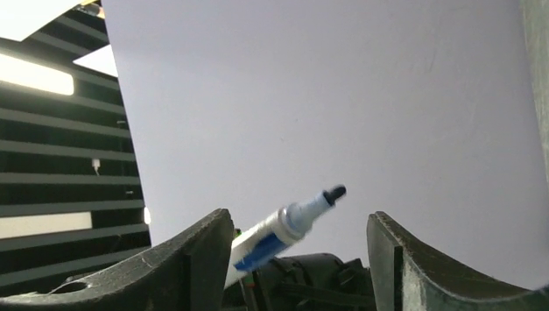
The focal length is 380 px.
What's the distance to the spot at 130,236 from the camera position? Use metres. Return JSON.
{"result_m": 2.489}
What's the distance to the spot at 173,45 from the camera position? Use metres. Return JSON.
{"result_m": 0.899}
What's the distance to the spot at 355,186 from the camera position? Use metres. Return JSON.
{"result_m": 0.711}
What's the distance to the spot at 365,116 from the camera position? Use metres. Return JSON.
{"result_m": 0.701}
